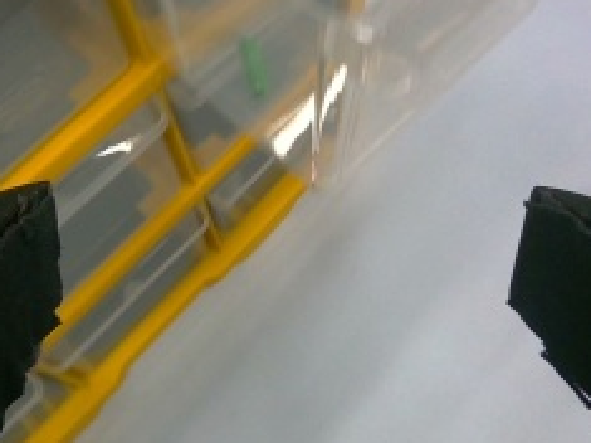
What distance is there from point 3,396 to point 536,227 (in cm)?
8.4

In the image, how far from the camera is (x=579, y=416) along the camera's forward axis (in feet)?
1.169

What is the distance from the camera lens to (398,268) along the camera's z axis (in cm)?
39.3

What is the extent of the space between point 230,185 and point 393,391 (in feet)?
0.558

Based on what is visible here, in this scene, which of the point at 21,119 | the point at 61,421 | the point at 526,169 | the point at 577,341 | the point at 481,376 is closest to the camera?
the point at 577,341

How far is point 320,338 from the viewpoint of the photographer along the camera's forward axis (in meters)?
0.373

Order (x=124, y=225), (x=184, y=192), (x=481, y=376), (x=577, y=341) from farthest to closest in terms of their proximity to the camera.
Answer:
1. (x=481, y=376)
2. (x=184, y=192)
3. (x=124, y=225)
4. (x=577, y=341)

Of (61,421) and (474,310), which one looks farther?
(474,310)

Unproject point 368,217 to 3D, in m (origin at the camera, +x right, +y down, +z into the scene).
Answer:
(0.052, -0.003, 0.409)

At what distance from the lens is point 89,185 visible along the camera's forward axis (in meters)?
0.203

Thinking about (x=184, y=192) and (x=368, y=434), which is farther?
(x=368, y=434)

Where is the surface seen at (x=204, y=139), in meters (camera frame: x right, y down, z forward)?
(-0.045, -0.041, 0.267)

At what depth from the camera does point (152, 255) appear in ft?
0.937

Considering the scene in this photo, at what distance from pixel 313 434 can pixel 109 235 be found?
18.6 cm

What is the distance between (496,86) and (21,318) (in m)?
0.445

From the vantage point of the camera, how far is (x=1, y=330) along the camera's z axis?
7.3 centimetres

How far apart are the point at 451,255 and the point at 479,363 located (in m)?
0.074

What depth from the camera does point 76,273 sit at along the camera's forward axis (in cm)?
25.1

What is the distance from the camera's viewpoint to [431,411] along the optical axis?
1.167 feet

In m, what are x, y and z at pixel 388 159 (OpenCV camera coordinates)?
(0.070, -0.048, 0.429)

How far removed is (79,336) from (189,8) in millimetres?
187

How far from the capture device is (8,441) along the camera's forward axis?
1.011 feet
